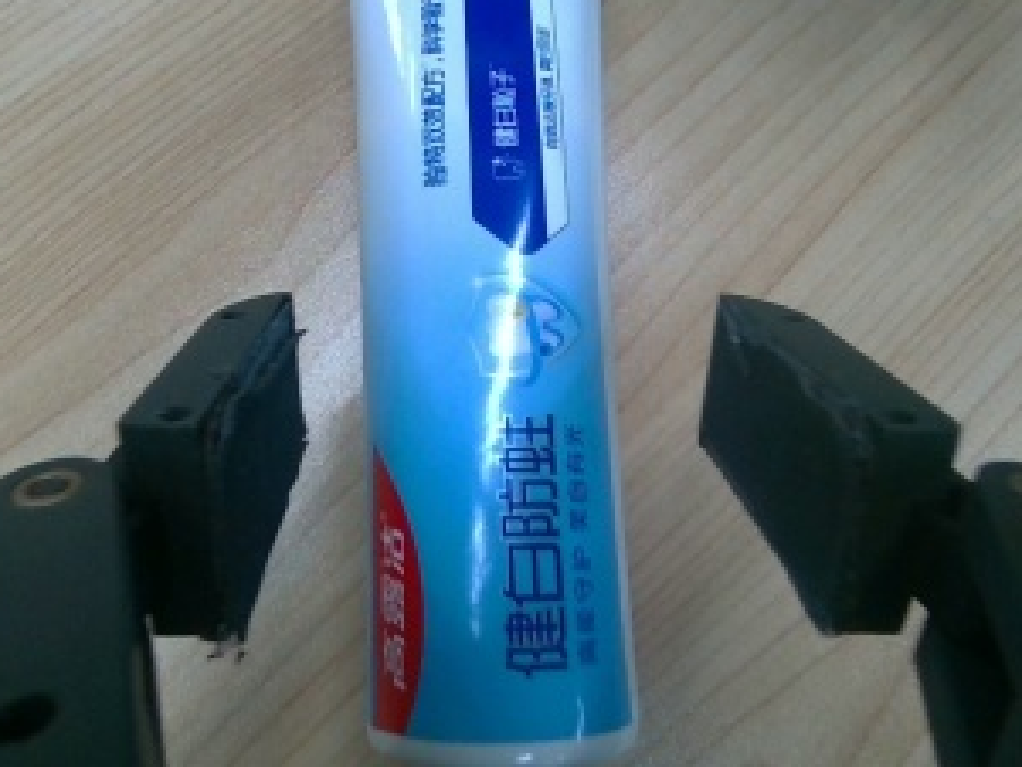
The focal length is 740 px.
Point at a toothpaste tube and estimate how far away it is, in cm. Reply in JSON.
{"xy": [500, 666], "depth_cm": 9.2}
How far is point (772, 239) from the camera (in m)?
0.141
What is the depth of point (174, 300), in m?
0.137
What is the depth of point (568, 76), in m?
0.117
